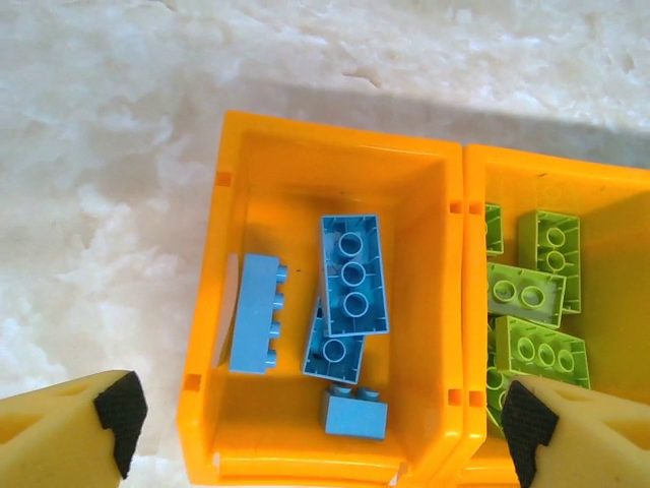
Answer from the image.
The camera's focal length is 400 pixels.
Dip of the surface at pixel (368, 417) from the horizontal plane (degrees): 2°
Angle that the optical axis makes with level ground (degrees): 75°
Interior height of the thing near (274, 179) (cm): 7.6 centimeters
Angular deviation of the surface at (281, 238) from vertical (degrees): 89°
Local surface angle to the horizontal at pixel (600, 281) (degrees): 89°
